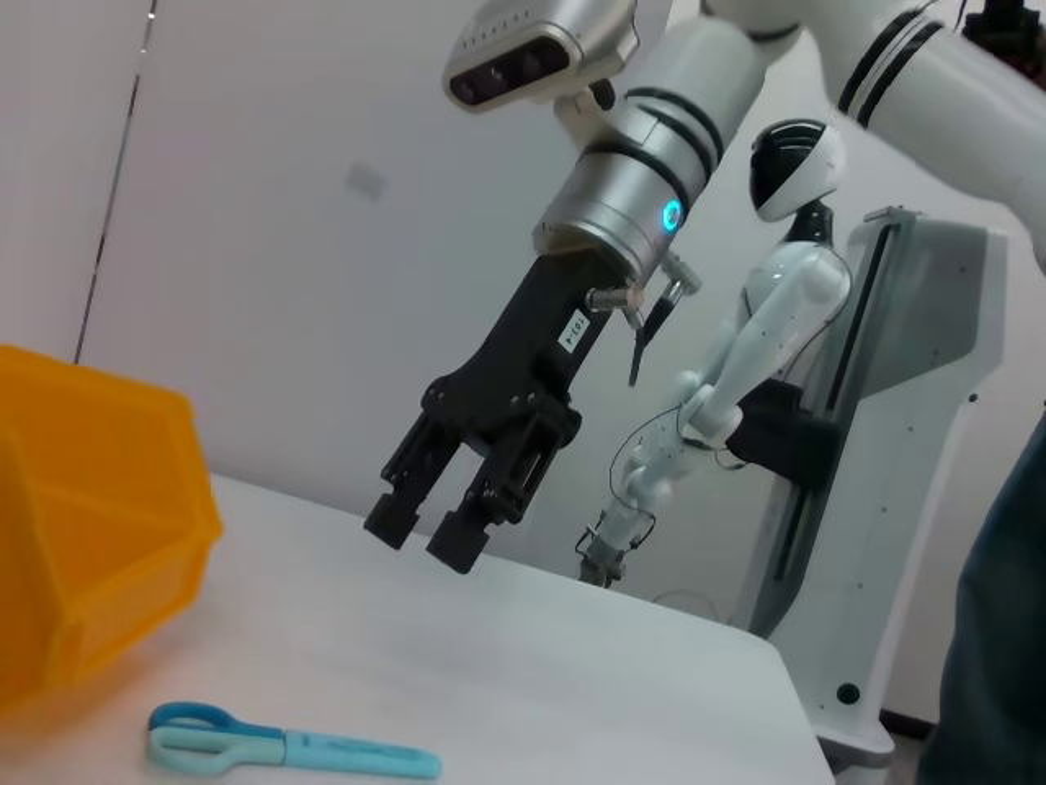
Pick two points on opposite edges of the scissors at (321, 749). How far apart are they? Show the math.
Actual size ≈ 12.1 cm
Edge pixels: (149, 735), (439, 759)
Size in the image = √((439 − 149)² + (759 − 735)²) = 291 px
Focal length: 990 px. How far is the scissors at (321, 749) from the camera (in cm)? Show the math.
Distance from the camera = focal length × actual size / size in the image = 990 × 12.1 / 291 = 41.2 cm
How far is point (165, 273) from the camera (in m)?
0.817
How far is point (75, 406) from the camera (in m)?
0.478
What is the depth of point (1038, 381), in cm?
255.9
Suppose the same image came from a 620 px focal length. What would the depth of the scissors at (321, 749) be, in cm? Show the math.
Distance from the camera = focal length × actual size / size in the image = 620 × 12.1 / 291 = 25.8 cm
